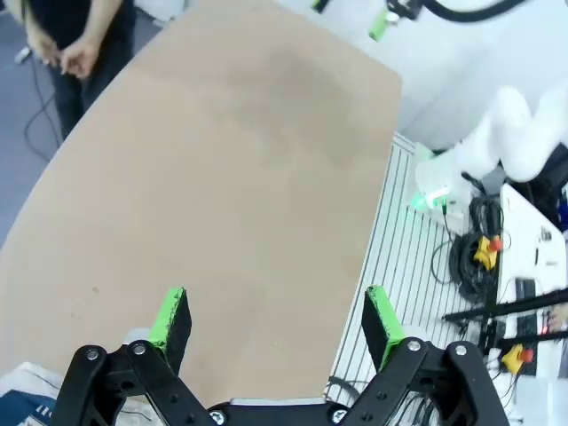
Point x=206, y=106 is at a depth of 600 millimetres.
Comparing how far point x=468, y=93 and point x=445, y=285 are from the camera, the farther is point x=468, y=93.
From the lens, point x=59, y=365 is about 363 millimetres away.
